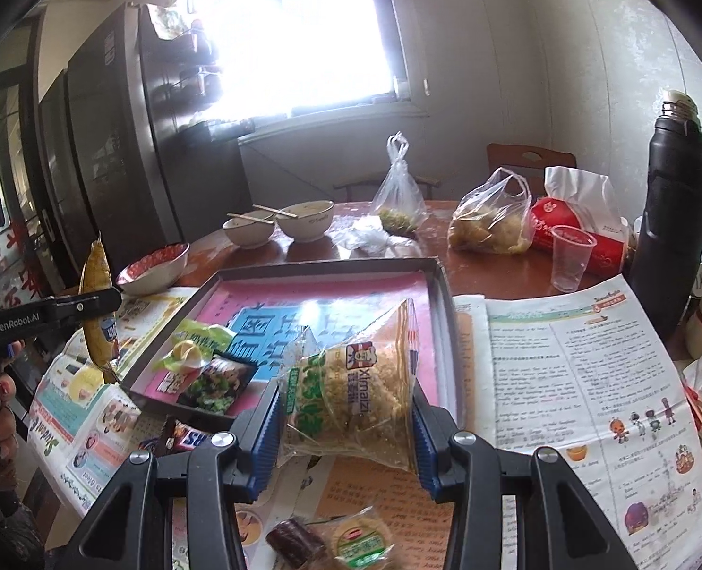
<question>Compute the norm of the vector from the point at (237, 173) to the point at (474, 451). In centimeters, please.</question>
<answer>146.7 cm</answer>
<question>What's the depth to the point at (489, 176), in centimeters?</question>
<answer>118.5 cm</answer>
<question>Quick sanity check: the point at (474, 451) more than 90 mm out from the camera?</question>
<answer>No</answer>
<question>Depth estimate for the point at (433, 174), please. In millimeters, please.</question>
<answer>1243 mm</answer>
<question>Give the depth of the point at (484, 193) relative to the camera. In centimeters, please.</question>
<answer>42.0 cm</answer>
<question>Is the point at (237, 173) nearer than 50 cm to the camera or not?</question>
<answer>No</answer>
